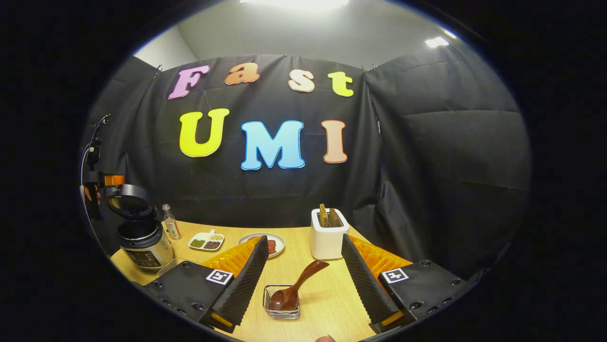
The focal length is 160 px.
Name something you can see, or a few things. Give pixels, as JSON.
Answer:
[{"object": "table", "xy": [327, 304]}, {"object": "wire basket", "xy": [281, 314]}]

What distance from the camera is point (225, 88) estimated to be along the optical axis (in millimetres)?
734

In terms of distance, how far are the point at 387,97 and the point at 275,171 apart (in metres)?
0.93

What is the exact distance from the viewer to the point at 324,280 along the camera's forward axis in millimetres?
354

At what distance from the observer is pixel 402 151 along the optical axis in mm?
763

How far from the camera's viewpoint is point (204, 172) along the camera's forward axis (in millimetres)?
736

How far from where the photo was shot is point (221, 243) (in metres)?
0.53

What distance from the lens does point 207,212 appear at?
0.75 metres

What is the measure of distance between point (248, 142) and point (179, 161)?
0.46 m

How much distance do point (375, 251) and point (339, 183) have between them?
0.89 meters

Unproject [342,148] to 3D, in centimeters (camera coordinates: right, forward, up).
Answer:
(24.3, 95.7, 18.1)

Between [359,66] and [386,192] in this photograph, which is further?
[359,66]

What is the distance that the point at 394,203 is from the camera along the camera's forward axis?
0.82 m

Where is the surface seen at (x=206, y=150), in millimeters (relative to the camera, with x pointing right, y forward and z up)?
(-563, 722, 149)

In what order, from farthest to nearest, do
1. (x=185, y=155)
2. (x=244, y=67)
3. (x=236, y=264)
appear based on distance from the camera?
(x=244, y=67)
(x=185, y=155)
(x=236, y=264)

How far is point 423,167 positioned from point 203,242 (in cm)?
115.4

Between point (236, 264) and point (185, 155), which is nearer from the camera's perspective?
point (236, 264)

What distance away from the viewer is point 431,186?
571 mm
